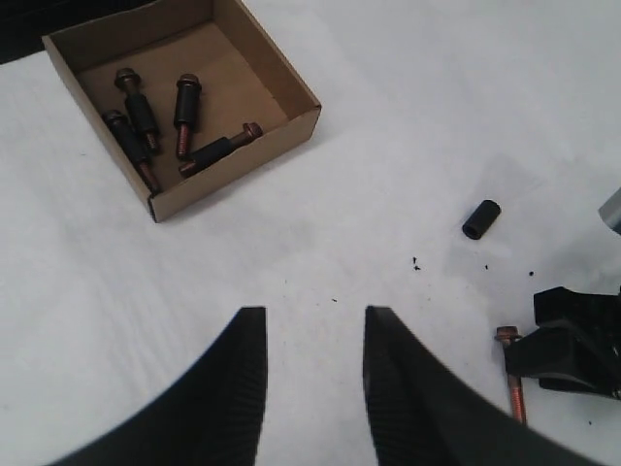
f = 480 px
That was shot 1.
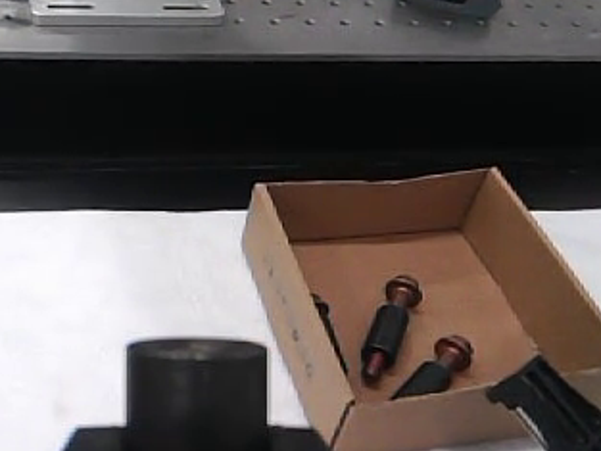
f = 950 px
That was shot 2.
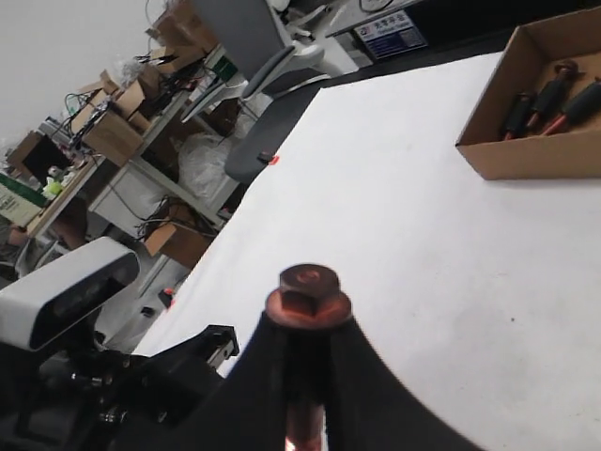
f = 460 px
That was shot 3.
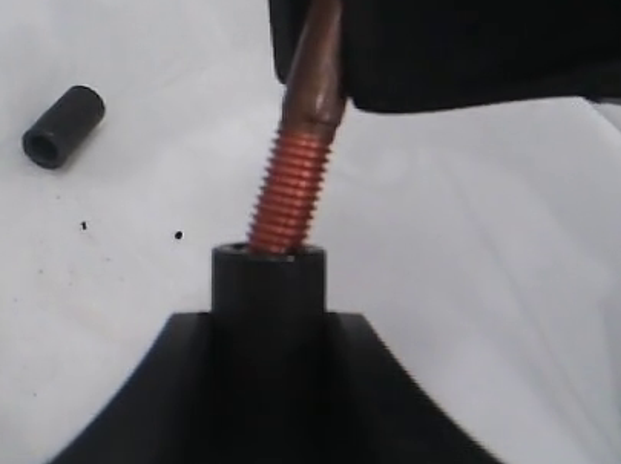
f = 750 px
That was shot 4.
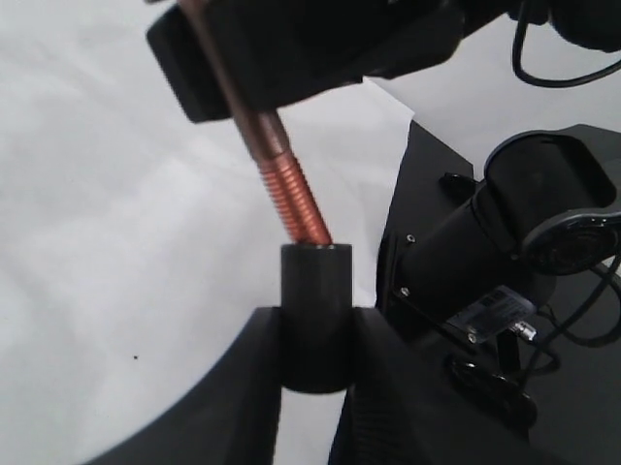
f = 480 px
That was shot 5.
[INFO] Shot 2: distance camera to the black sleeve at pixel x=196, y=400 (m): 0.10
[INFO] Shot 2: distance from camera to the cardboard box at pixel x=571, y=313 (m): 0.51
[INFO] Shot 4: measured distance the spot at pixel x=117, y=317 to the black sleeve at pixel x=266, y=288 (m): 0.17
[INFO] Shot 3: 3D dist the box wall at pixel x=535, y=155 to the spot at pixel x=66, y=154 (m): 2.82
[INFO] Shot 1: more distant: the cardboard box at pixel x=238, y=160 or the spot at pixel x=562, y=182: spot at pixel x=562, y=182
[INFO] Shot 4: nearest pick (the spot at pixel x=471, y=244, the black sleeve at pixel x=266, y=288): black sleeve at pixel x=266, y=288
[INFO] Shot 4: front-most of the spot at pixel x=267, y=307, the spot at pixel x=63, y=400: spot at pixel x=267, y=307
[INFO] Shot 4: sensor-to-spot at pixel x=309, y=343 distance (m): 0.11
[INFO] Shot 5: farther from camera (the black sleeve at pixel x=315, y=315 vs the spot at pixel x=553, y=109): spot at pixel x=553, y=109
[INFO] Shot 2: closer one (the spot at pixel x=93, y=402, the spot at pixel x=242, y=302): spot at pixel x=93, y=402
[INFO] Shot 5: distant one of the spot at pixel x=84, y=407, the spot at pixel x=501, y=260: spot at pixel x=501, y=260
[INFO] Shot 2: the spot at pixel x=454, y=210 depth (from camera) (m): 0.57
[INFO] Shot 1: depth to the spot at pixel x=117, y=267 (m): 0.34
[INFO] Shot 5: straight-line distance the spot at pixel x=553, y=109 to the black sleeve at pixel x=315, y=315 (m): 0.58
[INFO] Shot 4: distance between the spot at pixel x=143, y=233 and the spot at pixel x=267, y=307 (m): 0.19
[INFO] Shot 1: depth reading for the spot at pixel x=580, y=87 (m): 0.49
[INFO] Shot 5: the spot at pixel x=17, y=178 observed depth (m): 0.27
